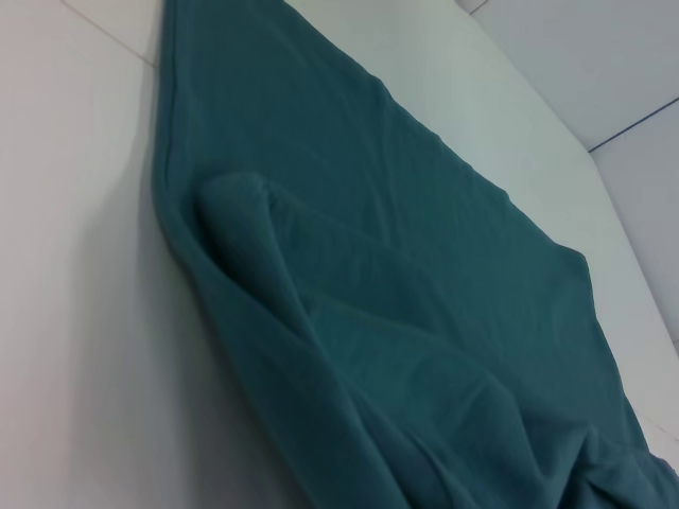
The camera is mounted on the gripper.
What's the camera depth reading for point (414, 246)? roughly 424 mm
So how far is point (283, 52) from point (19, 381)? roughly 288 mm
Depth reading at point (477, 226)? roughly 533 mm
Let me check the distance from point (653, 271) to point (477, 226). roughly 574 mm
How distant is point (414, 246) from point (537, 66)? roughly 681 mm
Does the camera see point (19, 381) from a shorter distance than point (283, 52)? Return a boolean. true
